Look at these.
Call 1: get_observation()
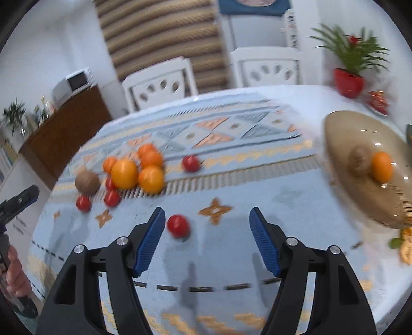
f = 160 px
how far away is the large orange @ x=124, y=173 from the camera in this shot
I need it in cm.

approximately 24.5 cm

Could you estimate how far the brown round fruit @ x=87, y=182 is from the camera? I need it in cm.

approximately 26.5 cm

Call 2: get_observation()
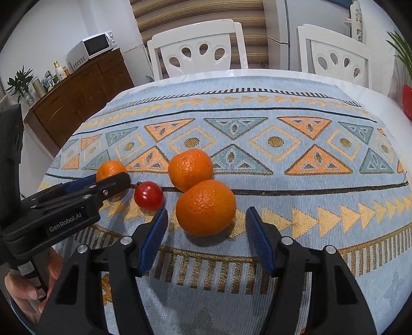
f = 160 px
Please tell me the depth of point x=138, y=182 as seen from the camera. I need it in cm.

approximately 17.2 cm

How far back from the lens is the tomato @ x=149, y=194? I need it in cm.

approximately 13.5 cm

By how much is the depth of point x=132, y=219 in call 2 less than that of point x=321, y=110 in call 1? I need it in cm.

21.6 cm

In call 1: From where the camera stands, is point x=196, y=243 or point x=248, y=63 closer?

point x=196, y=243

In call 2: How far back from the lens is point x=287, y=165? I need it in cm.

approximately 14.8 cm

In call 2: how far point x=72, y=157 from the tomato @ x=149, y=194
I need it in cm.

approximately 26.1 cm

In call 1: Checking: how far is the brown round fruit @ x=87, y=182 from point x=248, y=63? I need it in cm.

approximately 73.6 cm

